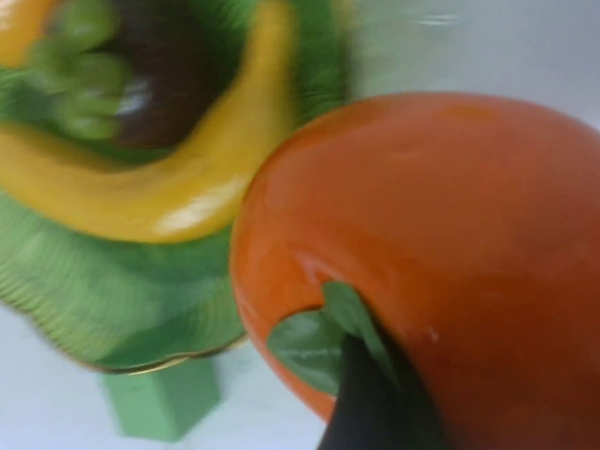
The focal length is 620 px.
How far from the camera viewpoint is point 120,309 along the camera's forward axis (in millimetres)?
281

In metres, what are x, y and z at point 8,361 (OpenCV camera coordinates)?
(-0.173, 0.081, 0.365)

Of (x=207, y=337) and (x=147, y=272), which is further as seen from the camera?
(x=147, y=272)

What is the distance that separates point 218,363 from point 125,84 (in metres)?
0.131

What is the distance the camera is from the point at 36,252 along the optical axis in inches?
11.90

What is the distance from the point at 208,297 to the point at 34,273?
100 millimetres

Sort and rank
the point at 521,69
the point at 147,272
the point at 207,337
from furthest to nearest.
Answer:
1. the point at 147,272
2. the point at 207,337
3. the point at 521,69

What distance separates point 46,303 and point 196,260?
0.267 feet

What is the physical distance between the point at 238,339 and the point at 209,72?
0.324 feet

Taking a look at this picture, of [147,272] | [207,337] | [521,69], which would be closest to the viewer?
[521,69]

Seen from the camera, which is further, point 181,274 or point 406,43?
point 181,274

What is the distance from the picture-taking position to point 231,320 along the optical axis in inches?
9.27

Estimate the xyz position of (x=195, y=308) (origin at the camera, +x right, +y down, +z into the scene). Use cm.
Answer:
(-4.4, 3.5, 26.0)

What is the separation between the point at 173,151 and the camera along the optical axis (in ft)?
0.751

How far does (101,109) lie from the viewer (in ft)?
0.698

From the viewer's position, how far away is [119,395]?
0.868ft

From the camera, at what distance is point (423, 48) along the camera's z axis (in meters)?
0.210

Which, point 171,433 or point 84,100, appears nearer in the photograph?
point 84,100

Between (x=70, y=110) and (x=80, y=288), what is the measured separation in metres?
0.108

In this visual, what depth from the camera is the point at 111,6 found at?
211 mm

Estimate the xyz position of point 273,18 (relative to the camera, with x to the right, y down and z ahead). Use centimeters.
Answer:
(-0.9, -6.8, 20.7)

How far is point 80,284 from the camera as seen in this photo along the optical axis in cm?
29.2

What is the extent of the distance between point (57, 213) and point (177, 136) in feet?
0.236
